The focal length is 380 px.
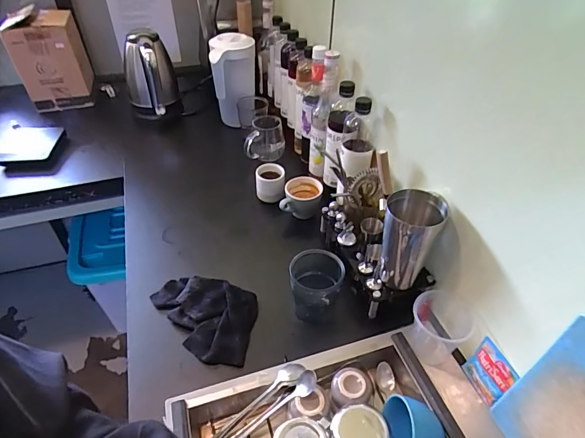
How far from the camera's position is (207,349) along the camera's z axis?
0.625 m

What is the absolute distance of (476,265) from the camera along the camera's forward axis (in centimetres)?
60.6

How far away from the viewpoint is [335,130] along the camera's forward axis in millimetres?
797

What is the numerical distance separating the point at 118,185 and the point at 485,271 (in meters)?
0.879

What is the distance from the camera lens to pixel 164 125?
117.9 cm

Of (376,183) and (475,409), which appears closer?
(475,409)

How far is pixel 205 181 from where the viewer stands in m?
1.026

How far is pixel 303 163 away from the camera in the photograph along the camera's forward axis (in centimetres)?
103.4

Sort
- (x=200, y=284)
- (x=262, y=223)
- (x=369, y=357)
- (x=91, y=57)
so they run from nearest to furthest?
(x=369, y=357), (x=200, y=284), (x=262, y=223), (x=91, y=57)

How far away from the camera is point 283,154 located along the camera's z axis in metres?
1.106

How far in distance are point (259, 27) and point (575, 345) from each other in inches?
46.66

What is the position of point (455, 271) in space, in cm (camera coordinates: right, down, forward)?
(26.8, 8.5, 62.7)

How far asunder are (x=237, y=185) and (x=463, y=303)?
59.0 centimetres

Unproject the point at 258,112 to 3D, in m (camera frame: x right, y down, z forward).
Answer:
(-0.093, -0.297, 1.065)

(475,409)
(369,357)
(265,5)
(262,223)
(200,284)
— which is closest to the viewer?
(475,409)

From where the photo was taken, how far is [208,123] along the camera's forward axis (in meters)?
1.258

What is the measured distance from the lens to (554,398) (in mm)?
453

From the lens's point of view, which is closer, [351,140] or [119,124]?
[351,140]

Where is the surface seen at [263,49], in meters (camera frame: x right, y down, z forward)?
(-0.095, -0.549, 1.238)

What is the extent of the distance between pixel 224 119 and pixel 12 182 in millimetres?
593

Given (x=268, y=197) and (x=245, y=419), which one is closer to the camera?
(x=245, y=419)

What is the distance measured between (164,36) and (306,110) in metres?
0.681

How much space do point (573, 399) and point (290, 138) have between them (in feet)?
2.886
